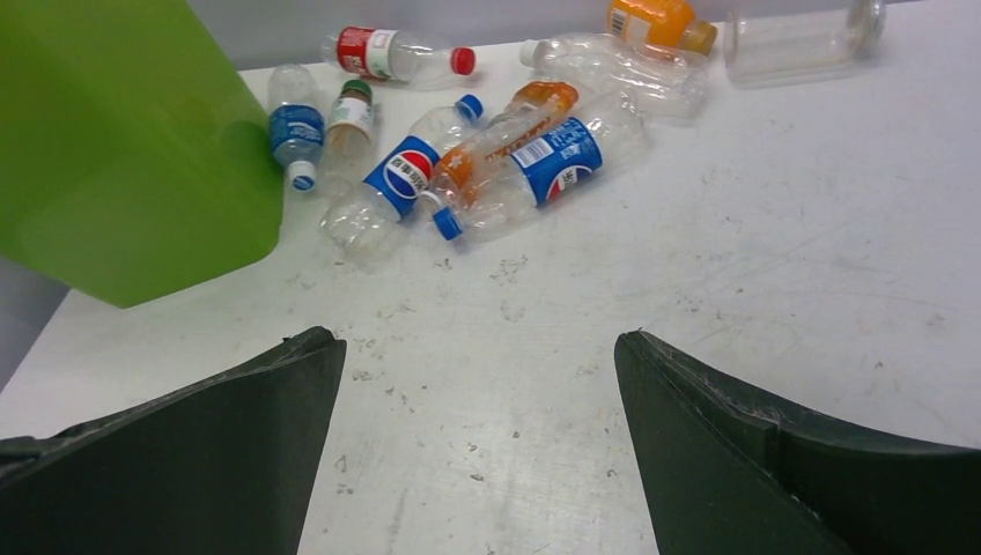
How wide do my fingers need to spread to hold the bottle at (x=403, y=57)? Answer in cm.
6.0 centimetres
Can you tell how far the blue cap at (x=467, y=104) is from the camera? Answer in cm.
57.0 centimetres
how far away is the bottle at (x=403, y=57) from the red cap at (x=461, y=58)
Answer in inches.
3.2 inches
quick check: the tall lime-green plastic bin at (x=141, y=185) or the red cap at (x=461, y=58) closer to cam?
the tall lime-green plastic bin
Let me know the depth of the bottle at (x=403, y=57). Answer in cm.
63.9 centimetres
